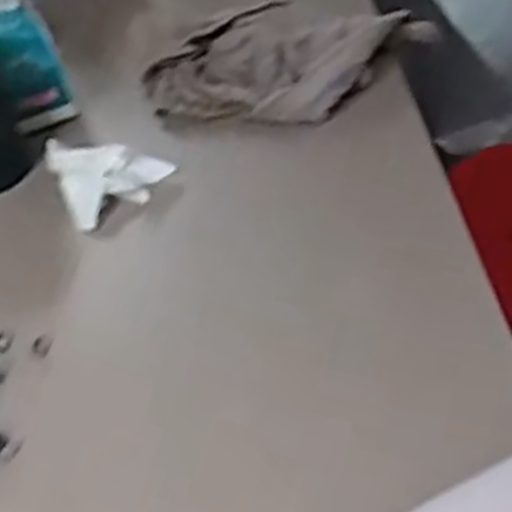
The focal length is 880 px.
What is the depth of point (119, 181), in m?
0.628
